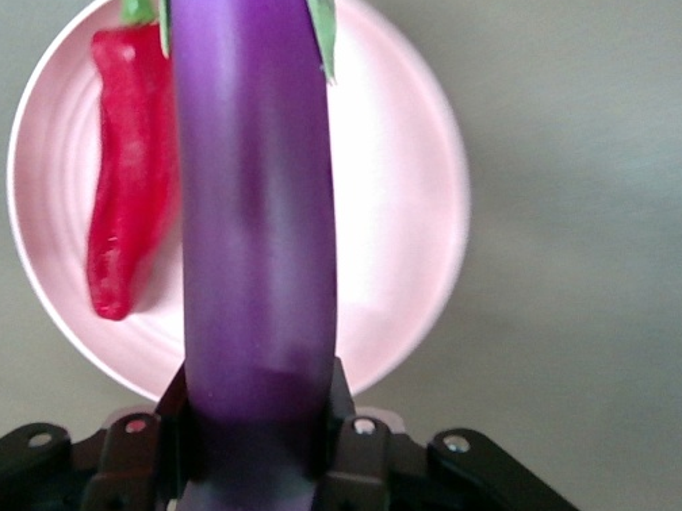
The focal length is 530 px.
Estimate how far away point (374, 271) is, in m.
0.234
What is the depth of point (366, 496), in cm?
8.8
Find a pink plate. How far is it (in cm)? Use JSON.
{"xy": [401, 173], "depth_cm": 22.1}
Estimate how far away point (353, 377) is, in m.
0.231
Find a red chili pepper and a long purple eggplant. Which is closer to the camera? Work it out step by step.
Red chili pepper: at (135, 207), depth ≈ 21.2 cm
Long purple eggplant: at (259, 227), depth ≈ 10.9 cm
Comparison: 10.9 < 21.2
Closer: long purple eggplant
